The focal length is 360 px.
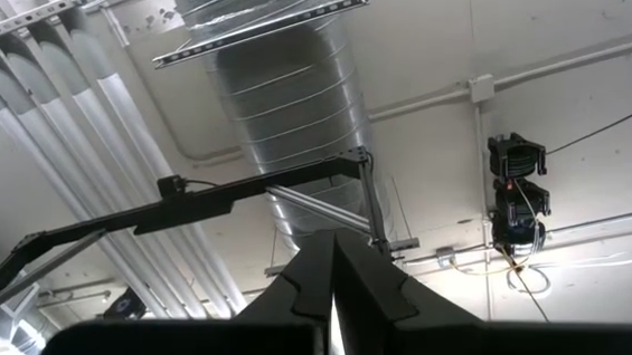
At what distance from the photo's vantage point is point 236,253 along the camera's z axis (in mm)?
2347

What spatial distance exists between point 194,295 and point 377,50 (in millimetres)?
1693

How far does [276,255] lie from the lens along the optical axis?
2.31m

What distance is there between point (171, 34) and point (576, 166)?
2.55 metres

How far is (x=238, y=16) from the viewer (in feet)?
4.24

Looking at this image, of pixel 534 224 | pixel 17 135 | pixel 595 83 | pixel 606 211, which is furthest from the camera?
pixel 606 211

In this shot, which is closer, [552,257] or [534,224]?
[534,224]

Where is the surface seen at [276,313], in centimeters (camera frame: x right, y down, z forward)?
(-0.7, 2.3, 6.0)

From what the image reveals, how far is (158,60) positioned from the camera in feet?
4.35

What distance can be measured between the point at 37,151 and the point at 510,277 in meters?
3.20

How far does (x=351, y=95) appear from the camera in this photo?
161.2cm

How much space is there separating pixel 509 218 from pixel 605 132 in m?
0.77

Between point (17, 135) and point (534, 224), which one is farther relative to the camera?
point (534, 224)

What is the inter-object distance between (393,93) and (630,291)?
8.992ft

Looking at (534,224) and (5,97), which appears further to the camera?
(534,224)

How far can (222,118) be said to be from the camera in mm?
2009

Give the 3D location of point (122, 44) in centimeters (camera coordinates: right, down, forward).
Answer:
(-96.8, -66.9, 176.8)

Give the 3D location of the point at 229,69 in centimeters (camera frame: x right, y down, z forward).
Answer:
(-34.6, -43.2, 143.6)

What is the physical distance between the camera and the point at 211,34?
133.8cm

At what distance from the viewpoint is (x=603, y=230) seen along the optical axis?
2.67 metres

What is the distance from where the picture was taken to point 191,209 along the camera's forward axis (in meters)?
0.80

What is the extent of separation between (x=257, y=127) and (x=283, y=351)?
156.8cm

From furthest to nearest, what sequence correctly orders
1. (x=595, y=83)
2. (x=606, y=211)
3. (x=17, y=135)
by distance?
1. (x=606, y=211)
2. (x=595, y=83)
3. (x=17, y=135)
